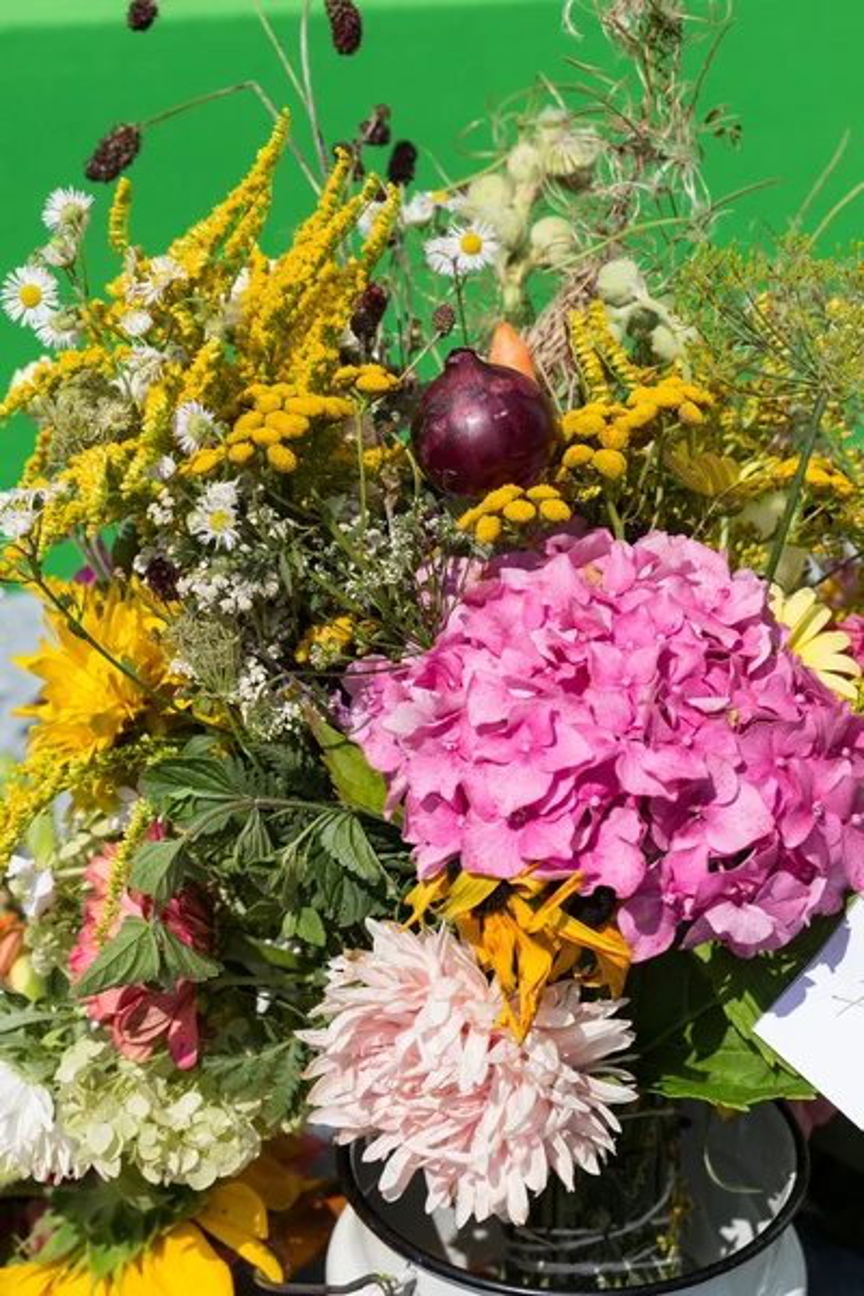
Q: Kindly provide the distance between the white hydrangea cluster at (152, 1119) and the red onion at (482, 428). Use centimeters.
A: 34.8 centimeters.
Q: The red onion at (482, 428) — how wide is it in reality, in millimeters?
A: 55 millimeters.
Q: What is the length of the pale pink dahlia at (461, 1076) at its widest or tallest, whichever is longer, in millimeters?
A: 123 millimeters.
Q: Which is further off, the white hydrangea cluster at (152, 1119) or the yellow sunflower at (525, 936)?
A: The white hydrangea cluster.
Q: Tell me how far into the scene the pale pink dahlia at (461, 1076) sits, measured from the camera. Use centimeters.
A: 84.4 centimeters.
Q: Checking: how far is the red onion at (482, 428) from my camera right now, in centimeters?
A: 86.7 centimeters.
